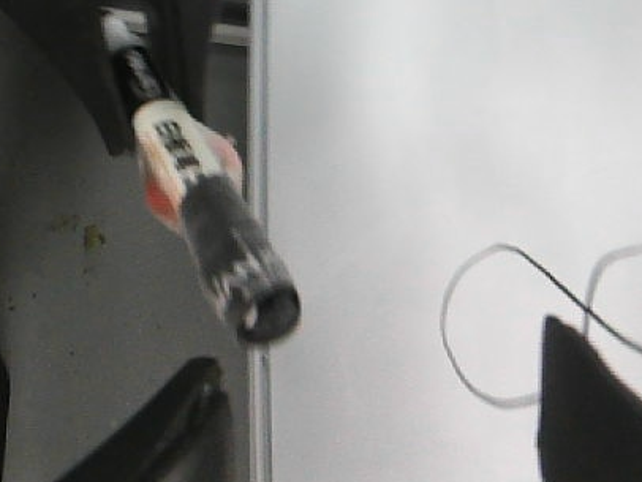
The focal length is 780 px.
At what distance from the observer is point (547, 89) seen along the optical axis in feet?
1.279

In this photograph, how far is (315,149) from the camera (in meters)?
0.501

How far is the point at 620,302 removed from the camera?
0.345 m

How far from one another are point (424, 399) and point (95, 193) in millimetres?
884

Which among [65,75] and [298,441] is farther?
[298,441]

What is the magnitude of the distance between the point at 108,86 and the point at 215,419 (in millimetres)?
137

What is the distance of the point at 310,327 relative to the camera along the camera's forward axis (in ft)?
1.562

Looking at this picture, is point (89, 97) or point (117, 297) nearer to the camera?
point (89, 97)

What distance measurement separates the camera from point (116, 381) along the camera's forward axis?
112.5 centimetres

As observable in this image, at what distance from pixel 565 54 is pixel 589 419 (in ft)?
1.084

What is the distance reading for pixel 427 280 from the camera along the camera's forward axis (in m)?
0.421

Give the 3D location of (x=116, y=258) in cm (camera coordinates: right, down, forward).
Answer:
(-29.9, 2.4, 117.1)

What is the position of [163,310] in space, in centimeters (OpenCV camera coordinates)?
(-22.9, 10.1, 117.0)

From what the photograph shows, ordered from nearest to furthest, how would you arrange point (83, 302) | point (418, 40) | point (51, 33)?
point (51, 33), point (418, 40), point (83, 302)

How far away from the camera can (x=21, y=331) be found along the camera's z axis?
3.629 feet

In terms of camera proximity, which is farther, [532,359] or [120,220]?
[120,220]

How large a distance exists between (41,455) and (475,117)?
2.841ft

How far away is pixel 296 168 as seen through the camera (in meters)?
0.510

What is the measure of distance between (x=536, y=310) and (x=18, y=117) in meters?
1.003

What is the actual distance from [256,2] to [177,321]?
69.0 centimetres

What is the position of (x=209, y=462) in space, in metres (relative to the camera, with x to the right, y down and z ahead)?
(-0.014, 0.028, 0.102)

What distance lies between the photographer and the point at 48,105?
3.938 feet

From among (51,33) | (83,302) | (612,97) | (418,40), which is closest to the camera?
(51,33)
